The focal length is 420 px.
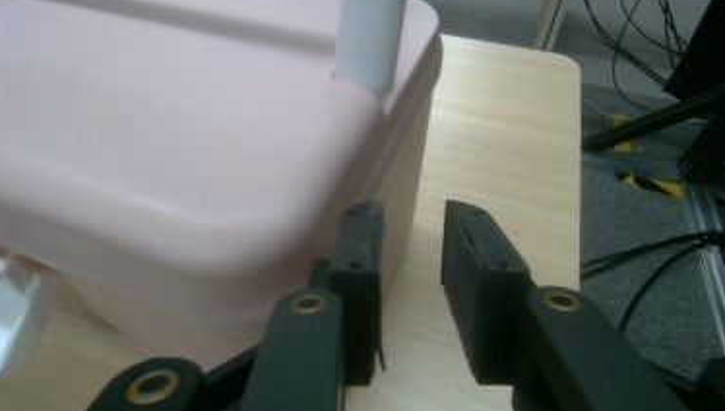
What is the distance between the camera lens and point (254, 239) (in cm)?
9.6

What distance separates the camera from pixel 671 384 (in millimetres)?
59

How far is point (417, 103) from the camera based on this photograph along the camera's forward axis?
16.8 cm

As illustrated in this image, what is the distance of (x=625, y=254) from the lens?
98.2cm

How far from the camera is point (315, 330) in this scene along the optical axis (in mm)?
63

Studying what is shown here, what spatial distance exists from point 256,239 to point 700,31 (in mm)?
1359

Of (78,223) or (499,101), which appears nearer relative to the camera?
(78,223)

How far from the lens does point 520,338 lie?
0.074m

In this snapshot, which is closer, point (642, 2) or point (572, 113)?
point (572, 113)

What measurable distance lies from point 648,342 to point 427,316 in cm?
84.6

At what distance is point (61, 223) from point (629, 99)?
1.620 meters

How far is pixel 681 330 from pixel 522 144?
2.670 ft

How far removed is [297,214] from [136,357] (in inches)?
7.54

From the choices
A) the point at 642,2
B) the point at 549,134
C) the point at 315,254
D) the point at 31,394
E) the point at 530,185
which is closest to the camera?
the point at 315,254

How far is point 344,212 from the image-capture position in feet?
0.345

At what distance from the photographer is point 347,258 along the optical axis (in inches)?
3.09

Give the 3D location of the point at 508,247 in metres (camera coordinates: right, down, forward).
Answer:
(0.029, 0.008, 0.082)

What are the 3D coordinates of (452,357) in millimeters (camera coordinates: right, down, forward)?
(49, 83, 227)

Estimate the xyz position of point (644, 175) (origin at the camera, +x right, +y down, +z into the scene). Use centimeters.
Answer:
(79.0, -8.4, 115.0)

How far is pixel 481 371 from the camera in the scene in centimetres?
7.9

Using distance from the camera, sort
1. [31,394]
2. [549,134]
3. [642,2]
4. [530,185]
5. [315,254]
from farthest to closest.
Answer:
[642,2]
[549,134]
[530,185]
[31,394]
[315,254]

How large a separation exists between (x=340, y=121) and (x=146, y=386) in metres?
0.095

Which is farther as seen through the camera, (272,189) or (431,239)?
(431,239)
